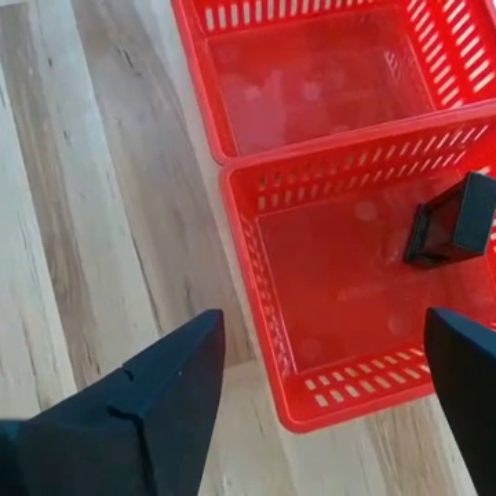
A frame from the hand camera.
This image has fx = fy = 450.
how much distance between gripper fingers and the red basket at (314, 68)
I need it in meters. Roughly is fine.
0.20 m
